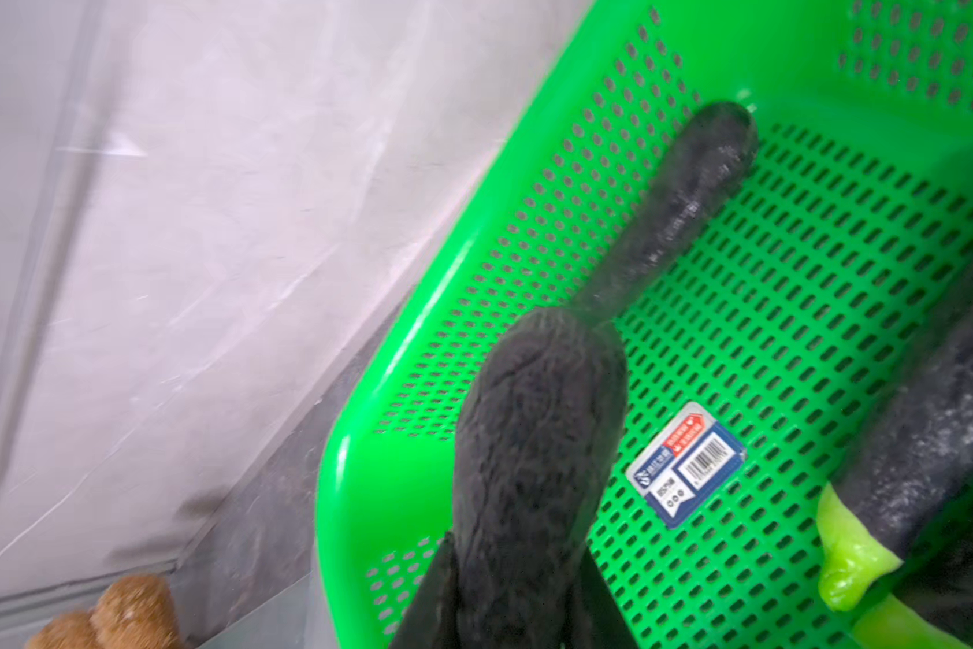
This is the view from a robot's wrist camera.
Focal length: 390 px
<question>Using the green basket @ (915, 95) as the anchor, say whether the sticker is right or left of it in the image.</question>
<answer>left</answer>
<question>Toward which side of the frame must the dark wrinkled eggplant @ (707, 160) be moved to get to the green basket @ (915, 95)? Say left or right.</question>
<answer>right</answer>
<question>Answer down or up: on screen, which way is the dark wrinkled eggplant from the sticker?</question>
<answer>up</answer>
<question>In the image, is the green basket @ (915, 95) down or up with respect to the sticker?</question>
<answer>up</answer>
